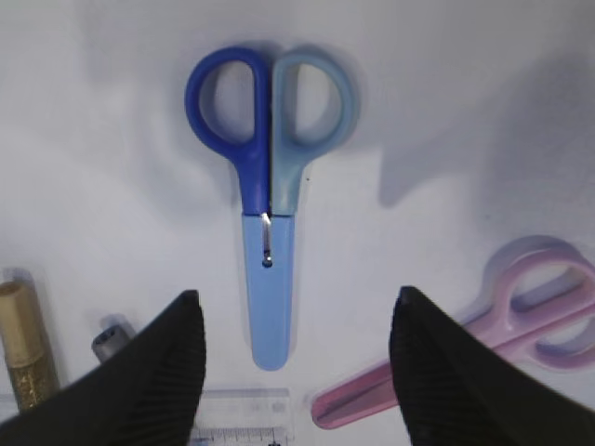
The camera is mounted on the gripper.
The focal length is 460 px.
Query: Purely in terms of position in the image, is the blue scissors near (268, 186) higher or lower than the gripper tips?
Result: higher
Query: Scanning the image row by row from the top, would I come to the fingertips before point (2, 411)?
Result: yes
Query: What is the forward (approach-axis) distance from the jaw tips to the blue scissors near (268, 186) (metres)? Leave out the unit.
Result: 0.043
